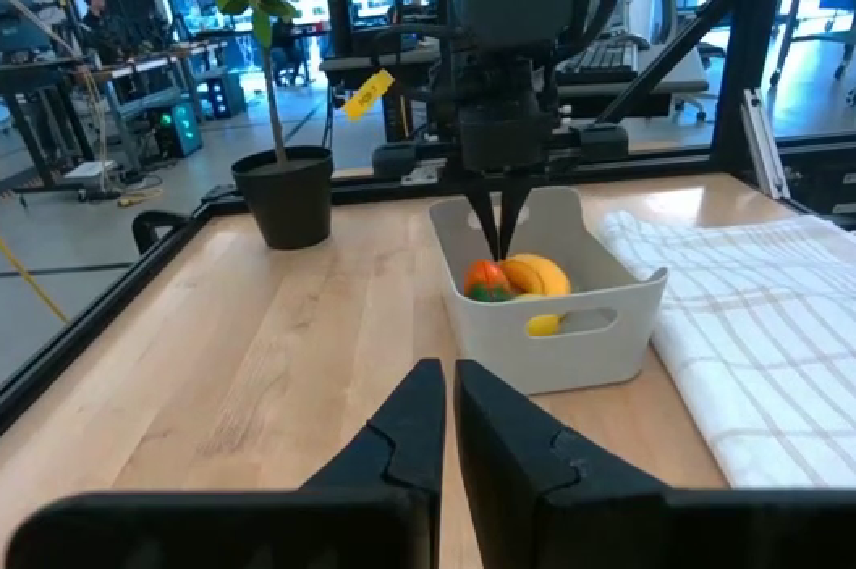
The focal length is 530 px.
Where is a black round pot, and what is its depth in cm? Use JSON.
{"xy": [287, 191], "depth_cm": 58.6}
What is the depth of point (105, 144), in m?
3.96
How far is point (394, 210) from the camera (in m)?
0.70
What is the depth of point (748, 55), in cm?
63.5
